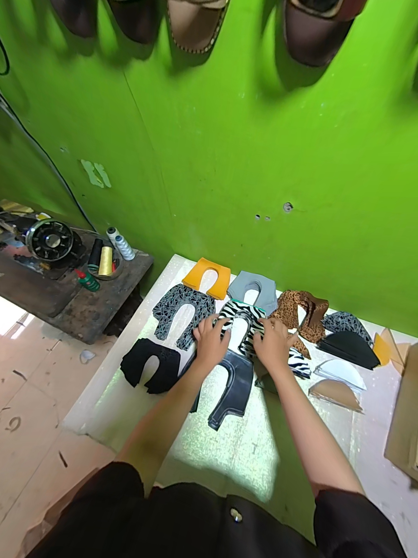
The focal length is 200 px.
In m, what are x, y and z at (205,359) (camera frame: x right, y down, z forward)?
(-0.008, 0.188, 0.474)

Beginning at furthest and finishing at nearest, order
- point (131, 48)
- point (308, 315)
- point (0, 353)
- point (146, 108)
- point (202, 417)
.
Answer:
point (0, 353) → point (308, 315) → point (202, 417) → point (146, 108) → point (131, 48)

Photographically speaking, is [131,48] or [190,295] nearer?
[131,48]

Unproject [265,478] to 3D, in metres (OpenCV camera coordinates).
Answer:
(0.131, 0.457, 0.465)

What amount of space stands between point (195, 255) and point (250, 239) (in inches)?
10.16

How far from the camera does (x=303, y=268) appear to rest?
0.60 m

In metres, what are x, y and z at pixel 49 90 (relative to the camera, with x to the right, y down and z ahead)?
(-0.367, -0.433, 0.465)

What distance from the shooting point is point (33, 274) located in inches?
30.30

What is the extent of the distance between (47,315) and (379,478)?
1.02 meters

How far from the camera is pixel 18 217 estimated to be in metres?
0.65

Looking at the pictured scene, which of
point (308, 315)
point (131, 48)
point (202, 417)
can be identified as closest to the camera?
point (131, 48)

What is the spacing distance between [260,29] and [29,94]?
57.7cm

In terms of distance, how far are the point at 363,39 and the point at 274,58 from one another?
0.325 feet

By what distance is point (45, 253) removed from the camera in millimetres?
651

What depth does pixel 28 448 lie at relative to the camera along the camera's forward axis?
41.40 inches

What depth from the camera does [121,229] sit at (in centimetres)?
84.2

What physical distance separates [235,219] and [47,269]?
0.73 m

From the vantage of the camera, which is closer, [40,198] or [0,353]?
[40,198]

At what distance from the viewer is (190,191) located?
1.739 ft

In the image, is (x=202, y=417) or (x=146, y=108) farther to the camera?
(x=202, y=417)

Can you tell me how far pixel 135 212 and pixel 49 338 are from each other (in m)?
1.18

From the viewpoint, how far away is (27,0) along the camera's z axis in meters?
0.33

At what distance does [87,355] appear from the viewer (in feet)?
4.38
